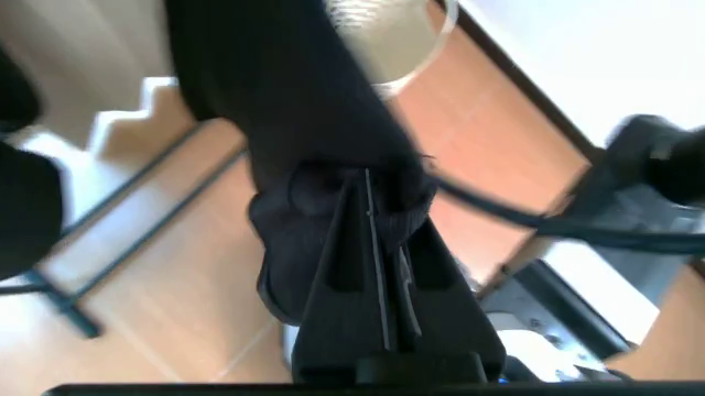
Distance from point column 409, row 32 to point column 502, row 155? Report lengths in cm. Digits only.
65.2

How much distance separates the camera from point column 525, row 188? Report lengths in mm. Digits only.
1482

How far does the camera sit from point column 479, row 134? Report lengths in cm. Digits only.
148.2

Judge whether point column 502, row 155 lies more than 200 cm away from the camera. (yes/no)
no

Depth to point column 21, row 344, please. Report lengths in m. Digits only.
0.986

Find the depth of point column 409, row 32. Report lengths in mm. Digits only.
1182

